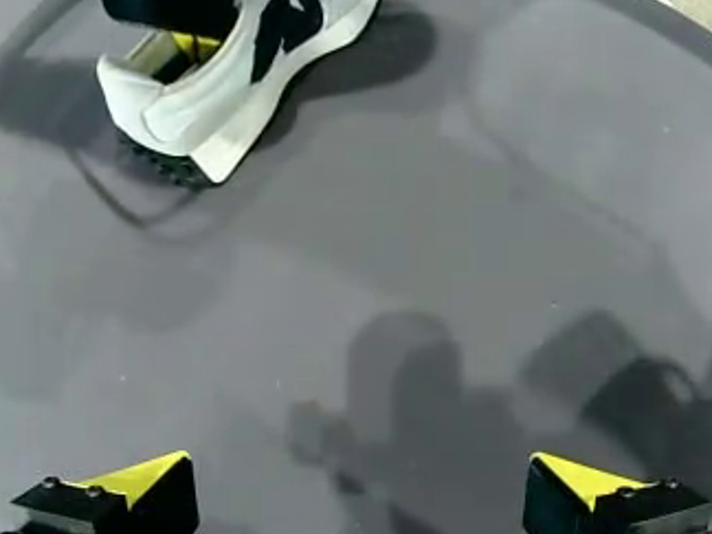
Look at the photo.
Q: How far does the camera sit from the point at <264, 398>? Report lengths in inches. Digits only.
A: 11.5
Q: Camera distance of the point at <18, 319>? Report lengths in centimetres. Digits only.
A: 34.0
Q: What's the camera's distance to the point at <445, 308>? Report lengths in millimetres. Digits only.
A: 288
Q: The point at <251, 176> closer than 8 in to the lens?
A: no
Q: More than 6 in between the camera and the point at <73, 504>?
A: no
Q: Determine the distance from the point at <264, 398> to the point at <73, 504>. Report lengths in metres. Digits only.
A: 0.230
